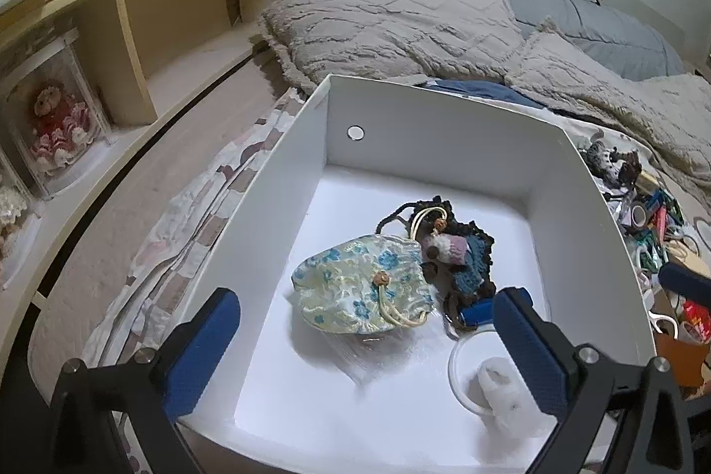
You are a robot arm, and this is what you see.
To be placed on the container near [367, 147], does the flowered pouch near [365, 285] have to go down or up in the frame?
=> Up
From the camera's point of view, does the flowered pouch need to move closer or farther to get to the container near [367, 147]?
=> Farther
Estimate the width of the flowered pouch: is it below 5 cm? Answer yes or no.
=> No
